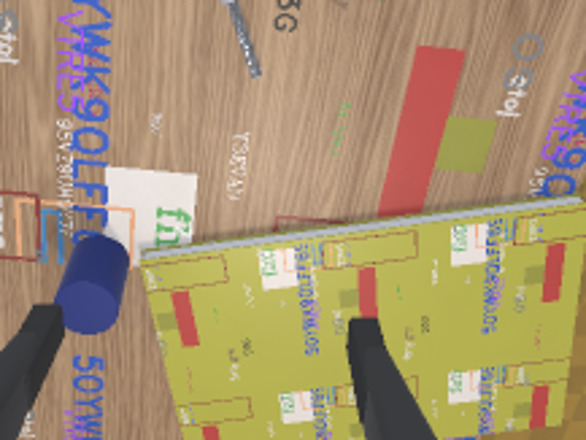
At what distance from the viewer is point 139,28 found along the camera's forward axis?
316mm

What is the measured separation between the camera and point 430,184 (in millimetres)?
372

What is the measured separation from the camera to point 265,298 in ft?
1.264

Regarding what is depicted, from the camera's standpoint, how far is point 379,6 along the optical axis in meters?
0.322

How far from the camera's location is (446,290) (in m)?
0.394

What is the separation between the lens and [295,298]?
0.387 metres

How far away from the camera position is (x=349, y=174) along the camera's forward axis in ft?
1.195
